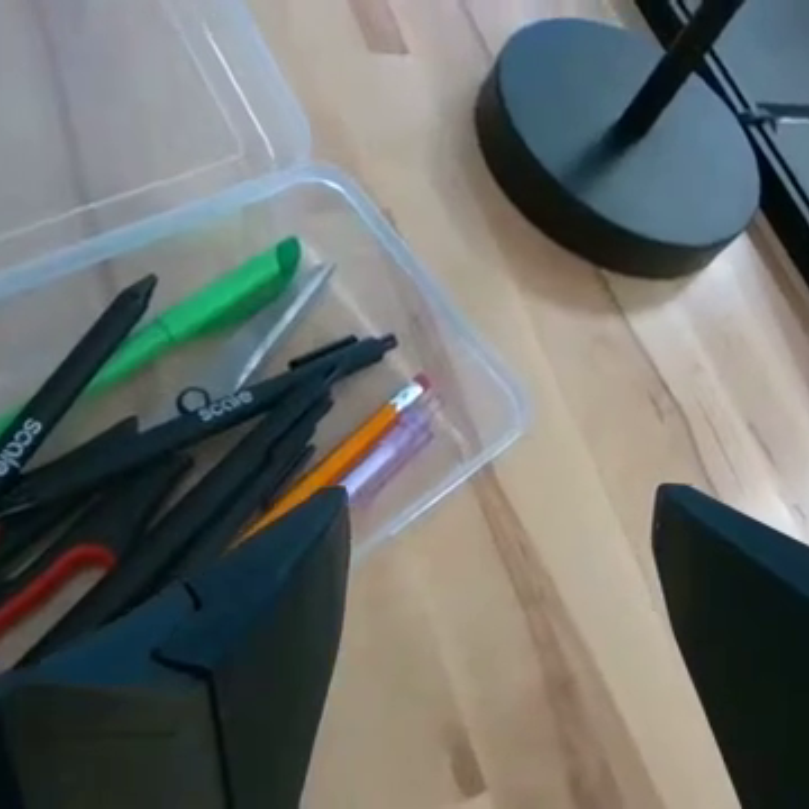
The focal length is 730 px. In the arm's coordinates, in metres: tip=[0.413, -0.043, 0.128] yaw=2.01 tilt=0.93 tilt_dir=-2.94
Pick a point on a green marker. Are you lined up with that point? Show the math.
Green marker: pixel (194, 315)
Where the gripper would land if it went straight down: (348, 681)
Offset right in the image ≈ -0.064 m
Offset up in the image ≈ 0.112 m
Image right, in the arm's axes = (cos(yaw), sin(yaw)) = (cos(2.01), sin(2.01)) = (-0.425, 0.905)
Image up, in the arm's axes = (-sin(yaw), cos(yaw)) = (-0.905, -0.425)
Move = offset right × image right + offset up × image up = -0.064 × (-0.425, 0.905) + 0.112 × (-0.905, -0.425) = (-0.074, -0.106) m
New position = tip + move = (0.413, -0.043) + (-0.074, -0.106) = (0.339, -0.149) m
Length of the move = √((-0.074)² + (-0.106)²) = 0.129 m
Lined up (within 0.02 m)? 0.129 ≥ 0.02, so no
